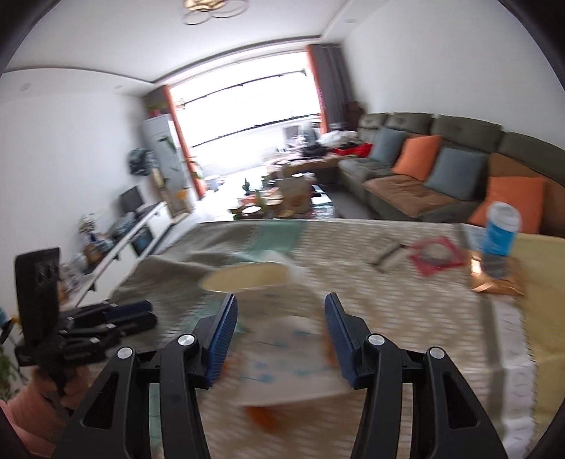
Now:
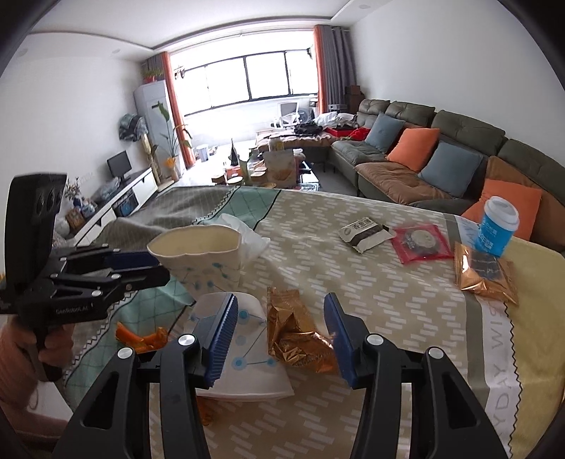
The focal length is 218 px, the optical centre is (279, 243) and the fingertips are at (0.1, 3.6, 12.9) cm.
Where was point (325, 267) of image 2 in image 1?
[357, 287]
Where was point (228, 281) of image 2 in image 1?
[277, 308]
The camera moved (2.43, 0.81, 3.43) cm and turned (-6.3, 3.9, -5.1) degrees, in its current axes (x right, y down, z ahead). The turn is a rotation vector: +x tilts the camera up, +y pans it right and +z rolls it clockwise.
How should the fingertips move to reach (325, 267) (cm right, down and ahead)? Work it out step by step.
In image 1: (357, 287)
Lens distortion: too large to triangulate
Estimated depth ≈ 22.7 cm
Right of the camera ≈ 5.0 cm
Down from the camera ≈ 2.6 cm
From the fingertips = (right, down, depth) - fingertips = (5.0, 2.6, 22.7) - (0.1, 3.6, 12.9) = (4.9, -1.0, 9.8) cm
Would the fingertips close on that exact spot? no
